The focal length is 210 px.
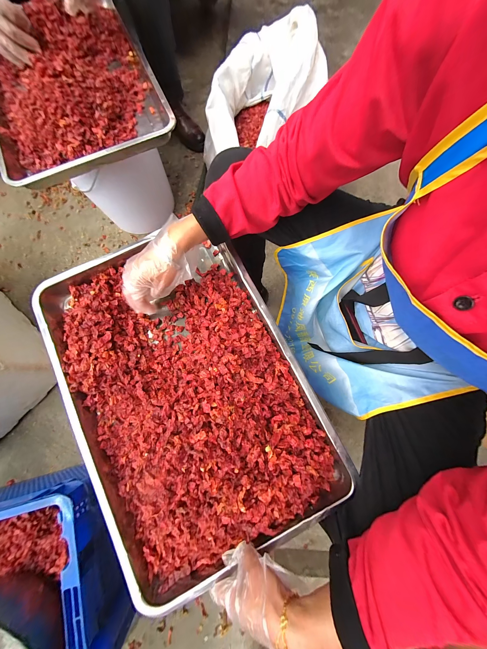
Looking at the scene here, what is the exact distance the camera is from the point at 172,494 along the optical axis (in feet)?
1.066

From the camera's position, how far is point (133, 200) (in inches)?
29.14

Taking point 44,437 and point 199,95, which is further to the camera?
point 199,95

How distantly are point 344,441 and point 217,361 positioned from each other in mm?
658

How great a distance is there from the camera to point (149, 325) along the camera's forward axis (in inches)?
16.63

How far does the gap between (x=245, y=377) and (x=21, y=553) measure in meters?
0.651

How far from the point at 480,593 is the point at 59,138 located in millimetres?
946

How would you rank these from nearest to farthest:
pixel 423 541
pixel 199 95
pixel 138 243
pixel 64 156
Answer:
pixel 423 541, pixel 138 243, pixel 64 156, pixel 199 95

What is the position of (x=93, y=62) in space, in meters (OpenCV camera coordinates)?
(-0.394, -0.690, 0.553)

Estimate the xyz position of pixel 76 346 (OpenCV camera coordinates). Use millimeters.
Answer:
(-299, 40, 378)

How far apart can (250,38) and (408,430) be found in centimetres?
126.1

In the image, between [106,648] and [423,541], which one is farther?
[106,648]

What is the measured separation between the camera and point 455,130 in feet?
0.501

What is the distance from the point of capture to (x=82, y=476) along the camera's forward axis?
532 millimetres

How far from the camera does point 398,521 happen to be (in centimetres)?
24.1

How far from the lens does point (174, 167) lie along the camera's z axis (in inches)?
37.39

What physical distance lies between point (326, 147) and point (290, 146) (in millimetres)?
62

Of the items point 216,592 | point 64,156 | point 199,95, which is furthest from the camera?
point 199,95

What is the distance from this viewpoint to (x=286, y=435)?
0.348 m

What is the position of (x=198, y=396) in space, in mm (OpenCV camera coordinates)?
(-76, 123, 356)

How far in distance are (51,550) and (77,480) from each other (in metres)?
0.127

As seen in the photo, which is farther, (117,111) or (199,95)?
(199,95)

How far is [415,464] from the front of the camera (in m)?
0.330
